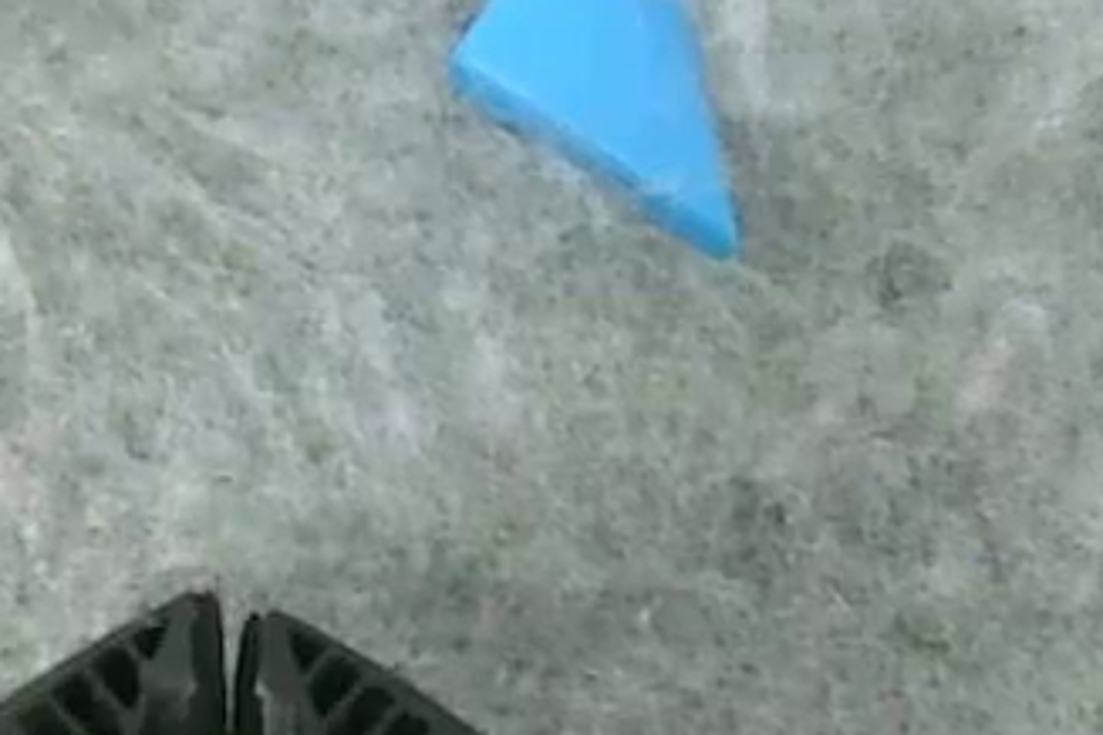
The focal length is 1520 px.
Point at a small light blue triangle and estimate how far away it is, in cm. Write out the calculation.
Location: (615, 48)
Endpoints: (456, 79), (694, 27)
Apparent span = sqrt((694 - 456)**2 + (79 - 27)**2) = 244 px
Actual span ~ 2.7 cm
Distance = focal length * actual span / apparent span = 1520 * 2.7 / 244 = 16.8 cm
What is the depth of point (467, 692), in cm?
15.3
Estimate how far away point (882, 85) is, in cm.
17.1
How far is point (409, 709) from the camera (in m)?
0.116
